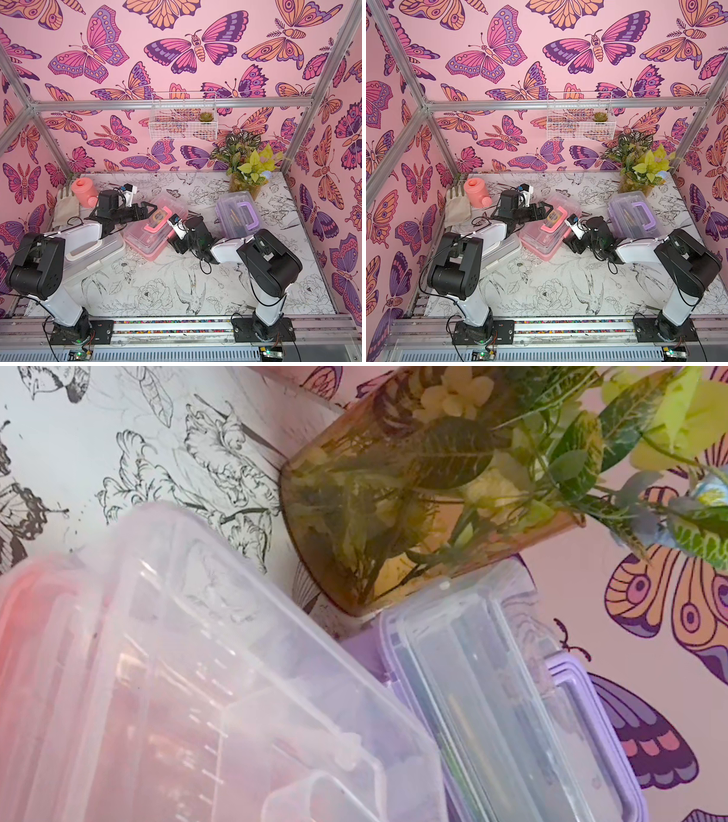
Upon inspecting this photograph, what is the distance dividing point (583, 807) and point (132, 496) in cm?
29.9

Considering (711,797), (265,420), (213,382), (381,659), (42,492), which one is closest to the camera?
(42,492)

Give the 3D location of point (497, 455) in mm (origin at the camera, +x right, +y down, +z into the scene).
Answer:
(74, -77, 429)

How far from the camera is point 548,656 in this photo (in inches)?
16.95

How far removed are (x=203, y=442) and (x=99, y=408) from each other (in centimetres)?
9.8

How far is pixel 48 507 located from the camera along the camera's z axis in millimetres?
260

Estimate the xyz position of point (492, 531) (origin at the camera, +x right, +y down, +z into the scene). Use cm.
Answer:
(7.8, -3.6, 45.9)

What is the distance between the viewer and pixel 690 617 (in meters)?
0.707

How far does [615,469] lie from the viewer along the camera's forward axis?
0.439 m

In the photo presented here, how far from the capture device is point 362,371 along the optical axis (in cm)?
72.0

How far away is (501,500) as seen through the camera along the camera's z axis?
0.442 metres

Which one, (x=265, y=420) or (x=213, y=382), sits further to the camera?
(x=265, y=420)

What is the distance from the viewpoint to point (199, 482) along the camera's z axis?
1.286 ft

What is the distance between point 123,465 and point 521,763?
0.922 ft

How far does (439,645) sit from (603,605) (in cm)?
39.9

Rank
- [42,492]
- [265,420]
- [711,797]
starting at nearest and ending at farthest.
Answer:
[42,492] < [265,420] < [711,797]

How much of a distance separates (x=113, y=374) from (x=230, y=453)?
0.110m

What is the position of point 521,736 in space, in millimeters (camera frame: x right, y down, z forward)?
(85, 79, 374)

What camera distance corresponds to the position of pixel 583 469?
42.1cm

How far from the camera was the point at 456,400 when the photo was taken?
1.424 ft

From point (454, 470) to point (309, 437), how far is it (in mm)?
198

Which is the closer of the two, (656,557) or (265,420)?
(265,420)

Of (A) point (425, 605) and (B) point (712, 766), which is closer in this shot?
(A) point (425, 605)
